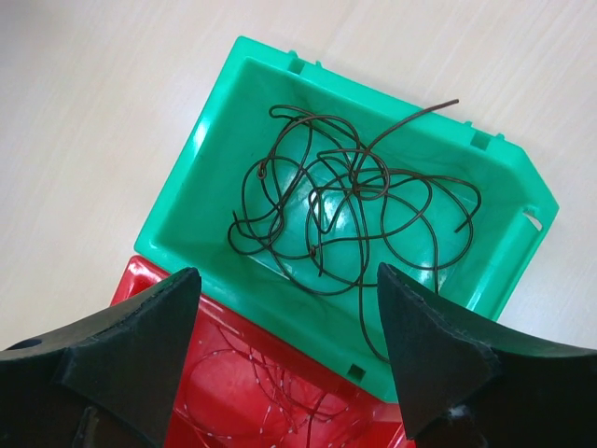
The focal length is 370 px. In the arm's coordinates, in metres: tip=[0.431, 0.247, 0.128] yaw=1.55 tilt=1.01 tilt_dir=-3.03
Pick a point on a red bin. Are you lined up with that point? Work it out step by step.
Red bin: pixel (140, 280)
Where the gripper would land, going straight down: (322, 272)
Gap right in the image ≈ -0.082 m
Gap up in the image ≈ -0.003 m
Image right, in the arm's axes = (cos(yaw), sin(yaw)) = (cos(1.55), sin(1.55)) = (0.021, 1.000)
Image up, in the arm's axes = (-sin(yaw), cos(yaw)) = (-1.000, 0.021)
Move = gap right * image right + gap up * image up = -0.082 * (0.021, 1.000) + (-0.003) * (-1.000, 0.021) = (0.001, -0.082) m
Target = tip + move = (0.431, 0.247) + (0.001, -0.082) = (0.432, 0.165) m
Distance to move = sqrt(0.001^2 + (-0.082)^2) = 0.082 m
Lined up (within 0.02 m)? 0.082 >= 0.02, so no
